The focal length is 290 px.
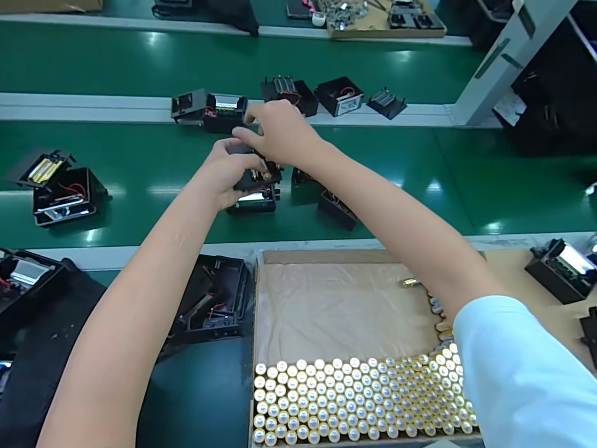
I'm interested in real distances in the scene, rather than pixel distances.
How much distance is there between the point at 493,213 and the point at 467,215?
0.063 m

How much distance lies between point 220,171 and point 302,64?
716 mm

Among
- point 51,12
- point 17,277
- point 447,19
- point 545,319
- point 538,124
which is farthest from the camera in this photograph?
point 447,19

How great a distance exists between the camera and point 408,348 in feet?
1.471

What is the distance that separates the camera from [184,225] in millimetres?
358

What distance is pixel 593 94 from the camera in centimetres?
53.4

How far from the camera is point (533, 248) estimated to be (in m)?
0.540

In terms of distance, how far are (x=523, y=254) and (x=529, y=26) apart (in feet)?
1.414

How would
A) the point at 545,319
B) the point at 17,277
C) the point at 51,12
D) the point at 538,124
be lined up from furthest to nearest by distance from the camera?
the point at 51,12
the point at 538,124
the point at 545,319
the point at 17,277

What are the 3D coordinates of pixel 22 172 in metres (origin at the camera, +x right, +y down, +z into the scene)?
(-0.477, -0.090, 0.501)

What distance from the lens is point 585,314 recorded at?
1.545 feet

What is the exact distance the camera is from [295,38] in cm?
88.9

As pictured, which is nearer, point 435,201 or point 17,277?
point 17,277

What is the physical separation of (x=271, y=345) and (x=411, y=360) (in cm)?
20.0

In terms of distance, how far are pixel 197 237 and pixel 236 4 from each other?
2.602 feet

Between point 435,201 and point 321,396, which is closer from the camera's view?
point 321,396

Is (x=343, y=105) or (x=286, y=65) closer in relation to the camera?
(x=343, y=105)

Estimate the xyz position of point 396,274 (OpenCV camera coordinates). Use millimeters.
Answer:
(170, 87, 501)

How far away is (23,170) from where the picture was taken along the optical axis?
504mm

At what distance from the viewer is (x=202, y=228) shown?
0.380m

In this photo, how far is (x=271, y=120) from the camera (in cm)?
41.2

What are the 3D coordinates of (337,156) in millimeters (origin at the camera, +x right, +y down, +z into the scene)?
(53, -92, 399)

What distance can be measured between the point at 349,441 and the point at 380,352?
130mm
